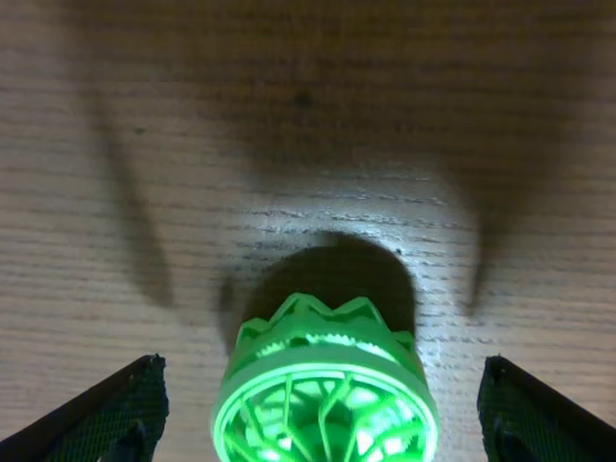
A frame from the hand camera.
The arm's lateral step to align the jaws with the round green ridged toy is 3 millimeters right.
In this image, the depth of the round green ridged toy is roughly 85 millimeters.
